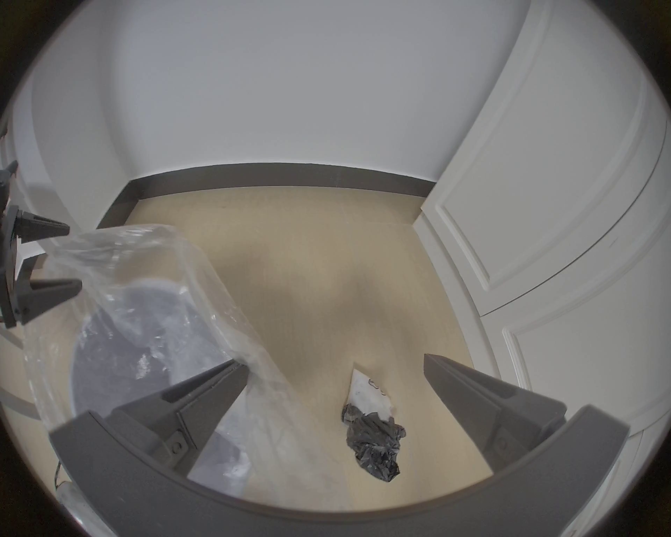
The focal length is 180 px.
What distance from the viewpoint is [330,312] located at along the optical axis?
411 mm

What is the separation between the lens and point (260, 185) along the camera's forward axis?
59.1 centimetres

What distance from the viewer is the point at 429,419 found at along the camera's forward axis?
0.31m

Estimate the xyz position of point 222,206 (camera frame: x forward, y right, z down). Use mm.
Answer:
(510, -371, -204)

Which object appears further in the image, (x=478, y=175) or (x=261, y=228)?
(x=261, y=228)

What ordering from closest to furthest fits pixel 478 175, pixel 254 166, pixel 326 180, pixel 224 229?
1. pixel 478 175
2. pixel 224 229
3. pixel 254 166
4. pixel 326 180

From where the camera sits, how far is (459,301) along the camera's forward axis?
0.46 m

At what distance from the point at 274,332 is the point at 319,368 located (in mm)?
120

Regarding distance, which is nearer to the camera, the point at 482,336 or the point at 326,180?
the point at 482,336

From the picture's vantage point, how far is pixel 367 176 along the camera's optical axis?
653mm

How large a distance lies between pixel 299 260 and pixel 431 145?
2.159ft

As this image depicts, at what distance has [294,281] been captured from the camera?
0.43 meters

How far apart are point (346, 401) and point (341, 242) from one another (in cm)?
40.5

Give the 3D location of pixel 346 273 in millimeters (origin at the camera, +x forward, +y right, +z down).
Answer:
(477, 28, 10)

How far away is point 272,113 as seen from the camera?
399 mm

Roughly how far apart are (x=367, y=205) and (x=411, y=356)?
52.7 centimetres

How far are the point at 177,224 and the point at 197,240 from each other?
0.12 meters

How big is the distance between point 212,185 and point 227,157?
0.408ft

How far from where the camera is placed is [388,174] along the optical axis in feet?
2.17

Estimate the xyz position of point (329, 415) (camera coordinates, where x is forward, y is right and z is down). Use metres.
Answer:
(0.294, -0.013, 0.284)

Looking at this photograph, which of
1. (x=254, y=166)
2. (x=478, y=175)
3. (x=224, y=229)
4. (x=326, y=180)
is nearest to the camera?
(x=478, y=175)

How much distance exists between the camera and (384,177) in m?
0.67

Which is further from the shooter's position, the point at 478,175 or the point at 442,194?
the point at 442,194
